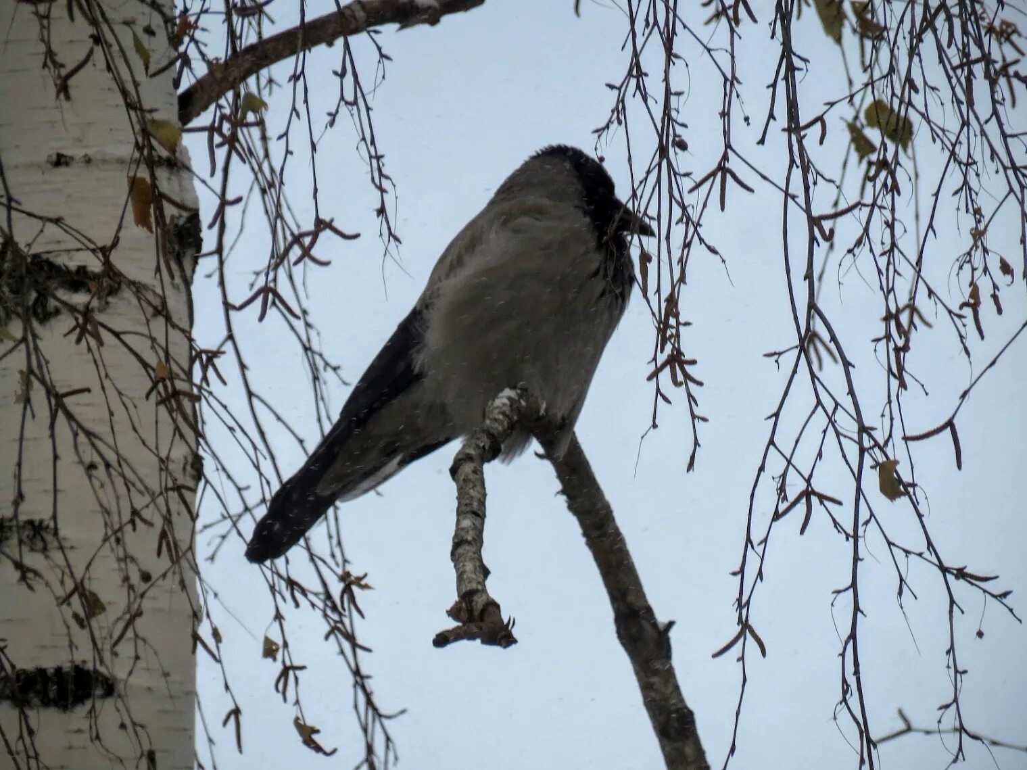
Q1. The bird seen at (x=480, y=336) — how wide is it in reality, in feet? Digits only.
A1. 0.5

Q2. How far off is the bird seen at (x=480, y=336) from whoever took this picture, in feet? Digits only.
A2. 4.0

